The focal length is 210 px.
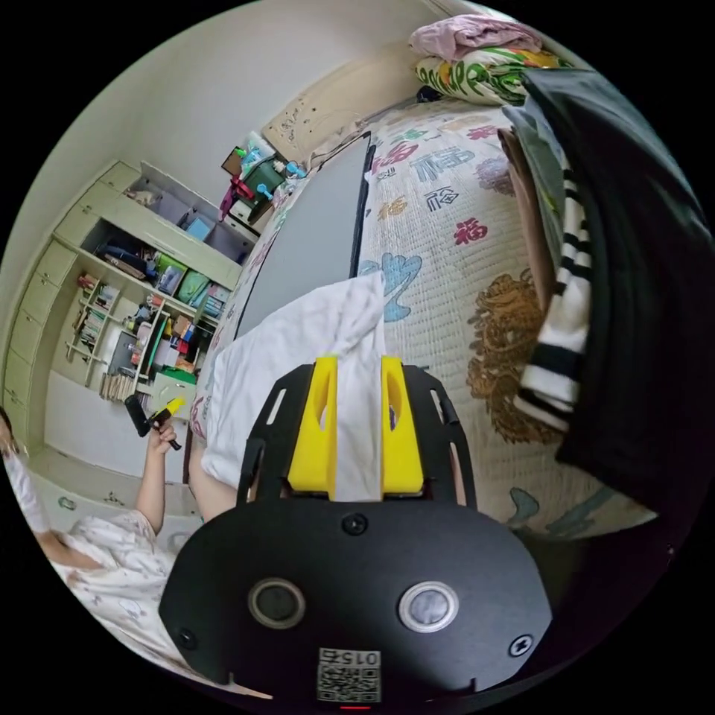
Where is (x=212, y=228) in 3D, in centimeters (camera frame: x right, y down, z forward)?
(-218.2, -207.8, 241.8)

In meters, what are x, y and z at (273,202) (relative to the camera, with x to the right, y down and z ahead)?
(-0.779, -1.567, 1.615)

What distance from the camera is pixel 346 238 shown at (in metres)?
0.432

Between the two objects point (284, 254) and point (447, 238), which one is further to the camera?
point (284, 254)

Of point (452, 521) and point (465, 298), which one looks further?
point (465, 298)

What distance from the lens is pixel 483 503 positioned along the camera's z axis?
156 mm

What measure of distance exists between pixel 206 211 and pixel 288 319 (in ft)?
11.301

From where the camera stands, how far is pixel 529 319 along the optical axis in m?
0.181

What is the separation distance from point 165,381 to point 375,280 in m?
2.871

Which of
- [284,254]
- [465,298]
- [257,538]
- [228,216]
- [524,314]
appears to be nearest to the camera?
[257,538]

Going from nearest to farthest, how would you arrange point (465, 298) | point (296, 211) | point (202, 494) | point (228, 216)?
1. point (465, 298)
2. point (202, 494)
3. point (296, 211)
4. point (228, 216)

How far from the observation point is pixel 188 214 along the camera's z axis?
212.1 cm

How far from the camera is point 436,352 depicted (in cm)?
24.4

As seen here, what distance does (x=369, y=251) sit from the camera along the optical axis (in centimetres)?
38.3

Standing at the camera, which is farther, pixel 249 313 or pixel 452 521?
pixel 249 313

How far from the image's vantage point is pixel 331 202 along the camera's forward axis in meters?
0.592

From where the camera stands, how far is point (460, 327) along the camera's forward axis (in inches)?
9.15

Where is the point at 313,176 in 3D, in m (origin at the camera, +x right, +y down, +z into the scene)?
(-0.285, -1.325, 1.128)

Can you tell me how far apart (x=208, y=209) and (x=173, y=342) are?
6.563 feet

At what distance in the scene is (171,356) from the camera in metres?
2.202

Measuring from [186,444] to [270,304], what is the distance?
10.642ft

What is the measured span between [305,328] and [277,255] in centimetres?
49.9

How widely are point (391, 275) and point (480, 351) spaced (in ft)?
0.645
